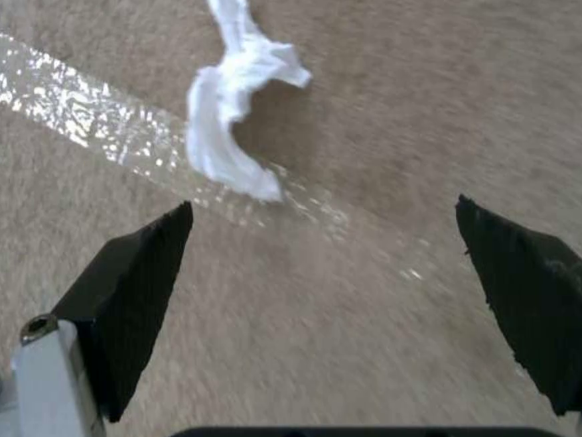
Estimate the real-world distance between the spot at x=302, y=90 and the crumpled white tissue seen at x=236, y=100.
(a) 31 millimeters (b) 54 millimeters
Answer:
b
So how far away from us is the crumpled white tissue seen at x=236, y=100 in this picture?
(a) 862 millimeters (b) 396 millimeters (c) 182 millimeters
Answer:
c
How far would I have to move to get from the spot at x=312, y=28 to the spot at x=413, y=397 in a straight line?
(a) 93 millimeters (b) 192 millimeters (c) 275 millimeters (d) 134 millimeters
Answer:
b
